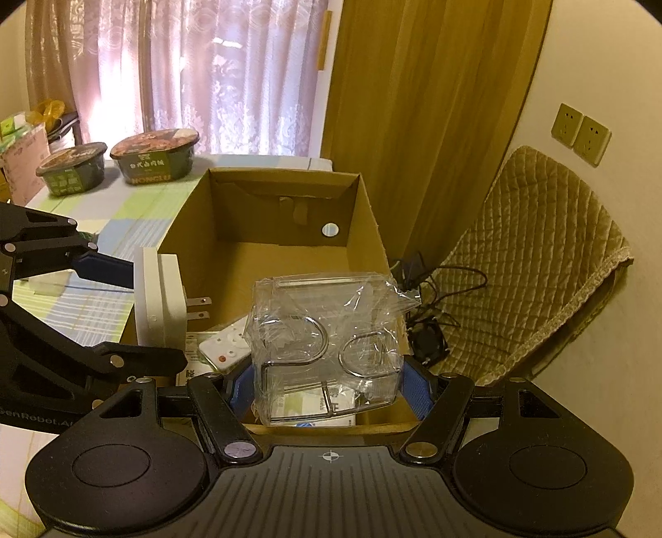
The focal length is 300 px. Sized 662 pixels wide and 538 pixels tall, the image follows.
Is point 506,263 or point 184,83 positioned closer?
point 506,263

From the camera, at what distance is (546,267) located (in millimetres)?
501

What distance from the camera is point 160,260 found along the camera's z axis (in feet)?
0.52

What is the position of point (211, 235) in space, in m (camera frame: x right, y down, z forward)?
(-0.168, -0.073, 0.421)

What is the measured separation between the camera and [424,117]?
2.119 feet

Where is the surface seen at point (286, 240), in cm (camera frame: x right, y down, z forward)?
(-6.3, -6.9, 47.0)

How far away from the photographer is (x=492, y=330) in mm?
635

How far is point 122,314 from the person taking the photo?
35.0 centimetres

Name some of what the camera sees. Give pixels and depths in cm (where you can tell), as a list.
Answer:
- clear plastic-wrapped packet (327, 343)
- plug (159, 295): 13.9 cm
- box (364, 215)
- noodle bowl (155, 159): 52.6 cm

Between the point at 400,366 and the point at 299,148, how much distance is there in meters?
1.59

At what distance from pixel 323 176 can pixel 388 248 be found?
596 mm

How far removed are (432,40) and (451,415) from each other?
751 millimetres

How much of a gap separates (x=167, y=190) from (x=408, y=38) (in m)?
0.62

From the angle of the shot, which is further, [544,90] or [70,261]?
[544,90]

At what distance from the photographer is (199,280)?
1.230 feet

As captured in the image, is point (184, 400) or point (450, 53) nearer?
point (184, 400)

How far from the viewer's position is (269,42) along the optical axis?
3.579 feet

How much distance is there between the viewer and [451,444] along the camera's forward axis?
0.195ft
